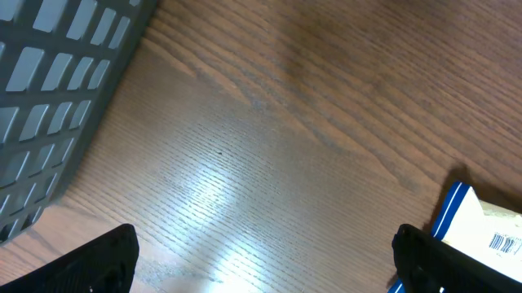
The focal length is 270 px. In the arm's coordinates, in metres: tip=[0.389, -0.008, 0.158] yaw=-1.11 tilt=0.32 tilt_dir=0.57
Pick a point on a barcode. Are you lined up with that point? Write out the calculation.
Barcode: pixel (506, 244)
Spot straight below the gripper: (268, 158)
Offset right in the picture ≈ 0.235 m
Offset up in the picture ≈ -0.081 m
Picture right, in the arm's axes = (cos(yaw), sin(yaw)) = (cos(-1.11), sin(-1.11)) = (0.445, -0.896)
Picture up, in the arm's axes = (-sin(yaw), cos(yaw)) = (0.896, 0.445)
Move = offset right × picture right + offset up × picture up = 0.235 × (0.445, -0.896) + (-0.081) × (0.896, 0.445) = (0.032, -0.247) m
Target = tip + move = (0.389, -0.008) + (0.032, -0.247) = (0.421, -0.255) m
Length of the move = √(0.032² + (-0.247)²) = 0.249 m
Lined up (within 0.02 m)? 0.249 ≥ 0.02, so no
